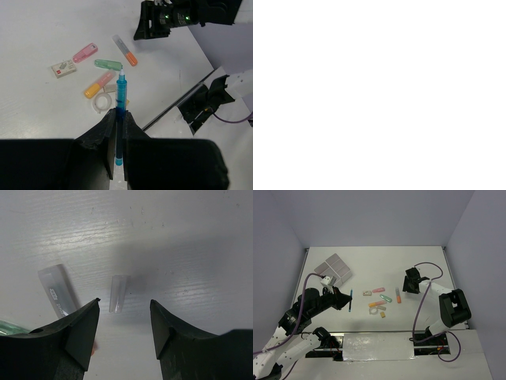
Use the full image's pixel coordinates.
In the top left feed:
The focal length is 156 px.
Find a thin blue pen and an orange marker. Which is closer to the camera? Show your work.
Thin blue pen: pixel (121, 93), depth ≈ 12.9 cm
Orange marker: pixel (127, 52), depth ≈ 50.5 cm
Depths: 12.9 < 50.5
Answer: thin blue pen
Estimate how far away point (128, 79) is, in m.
0.494
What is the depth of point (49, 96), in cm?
37.6
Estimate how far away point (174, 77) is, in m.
0.593
